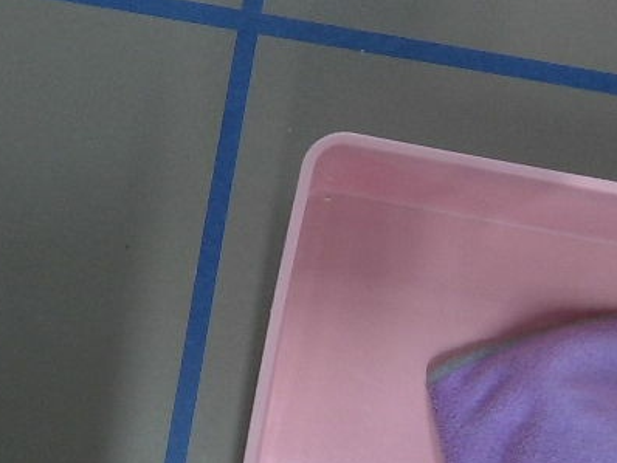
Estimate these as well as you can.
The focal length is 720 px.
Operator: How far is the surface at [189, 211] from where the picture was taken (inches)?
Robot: 13.6
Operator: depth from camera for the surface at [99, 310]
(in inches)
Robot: 13.4
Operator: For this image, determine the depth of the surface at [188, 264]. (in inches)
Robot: 13.6
